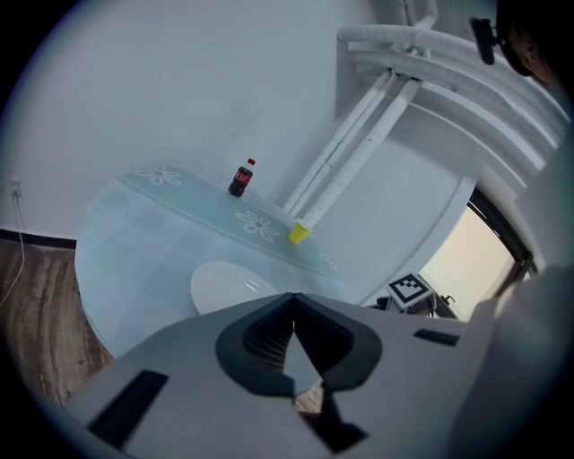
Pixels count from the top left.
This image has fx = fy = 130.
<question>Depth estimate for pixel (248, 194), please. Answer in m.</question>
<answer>0.640</answer>
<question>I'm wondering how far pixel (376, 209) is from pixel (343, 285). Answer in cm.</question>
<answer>54.1</answer>
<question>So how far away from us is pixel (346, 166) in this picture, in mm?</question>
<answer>651</answer>
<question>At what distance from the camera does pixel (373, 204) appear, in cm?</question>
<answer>74.7</answer>
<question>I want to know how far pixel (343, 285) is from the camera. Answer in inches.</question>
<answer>18.1</answer>
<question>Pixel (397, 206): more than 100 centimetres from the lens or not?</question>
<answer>no</answer>
